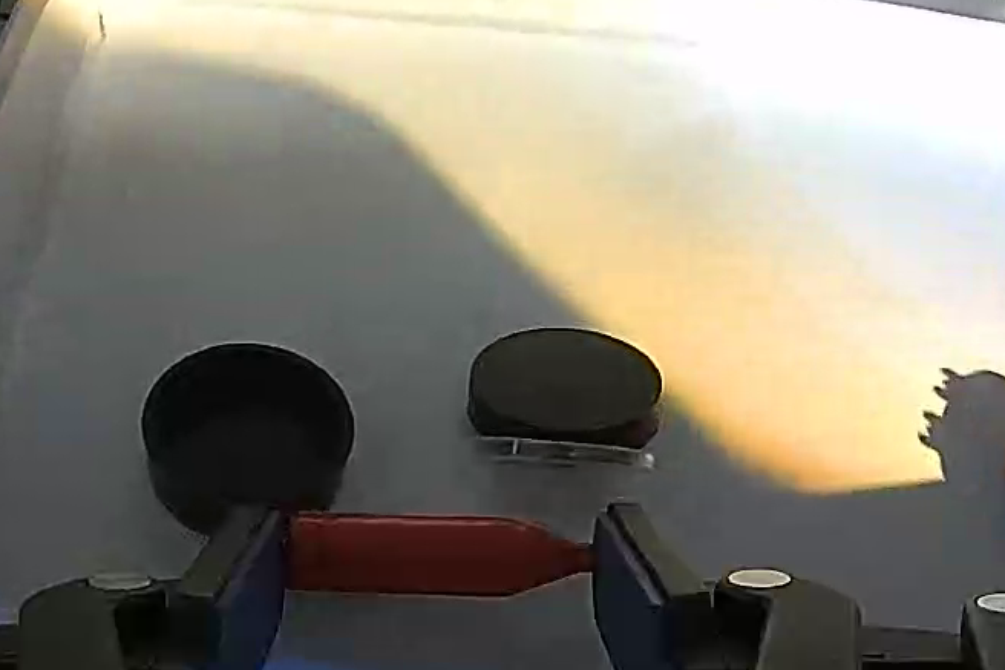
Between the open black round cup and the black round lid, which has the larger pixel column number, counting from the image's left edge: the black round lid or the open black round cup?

The black round lid

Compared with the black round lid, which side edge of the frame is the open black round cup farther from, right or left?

Right

